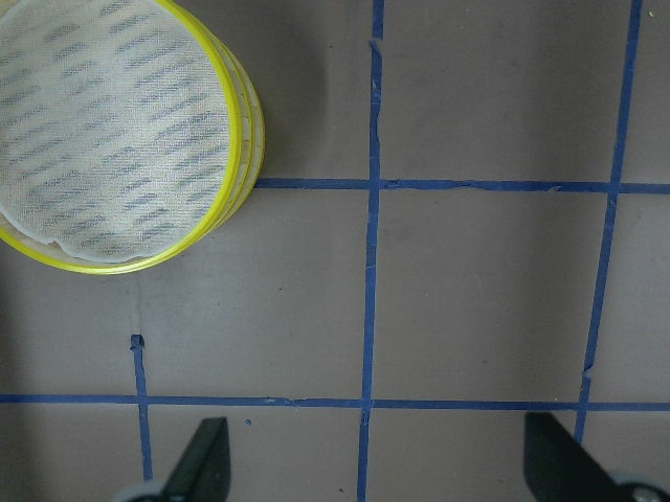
### How far away from the viewer does the spot at pixel (x=215, y=477) sit in cm? Leave out the unit.
12.9

### Which lies at the greater depth: the spot at pixel (x=1, y=214) or the spot at pixel (x=505, y=332)?
spot at pixel (x=505, y=332)

### Checking: how far is the spot at pixel (x=1, y=214) from the spot at pixel (x=505, y=332) in cm? Leave out the unit.
46.4

### Of the two, the spot at pixel (x=371, y=37) and the spot at pixel (x=196, y=404), which is closest to the camera?
spot at pixel (x=371, y=37)

### Does the spot at pixel (x=584, y=309) sit beyond the 62 cm mark from the camera? Answer yes or no.
no

### Camera-to-spot at pixel (x=461, y=294) range in cm? Leave out the unit.
49.6

